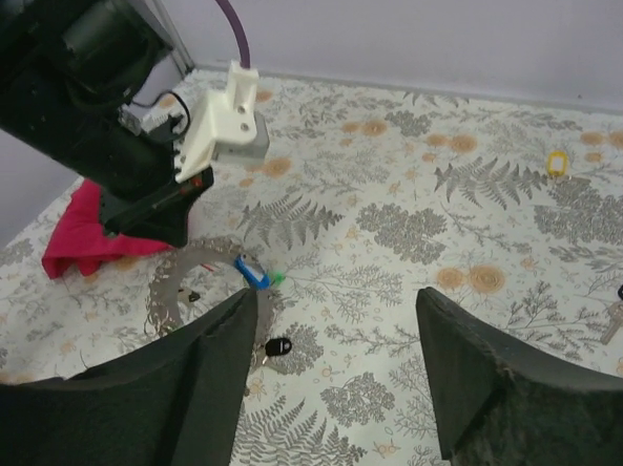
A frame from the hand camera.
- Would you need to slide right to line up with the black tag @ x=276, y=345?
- No.
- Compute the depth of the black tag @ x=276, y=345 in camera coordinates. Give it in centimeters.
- 46.9 centimeters.
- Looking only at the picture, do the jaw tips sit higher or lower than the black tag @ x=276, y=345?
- Higher.
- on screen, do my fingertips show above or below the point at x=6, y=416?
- Above.
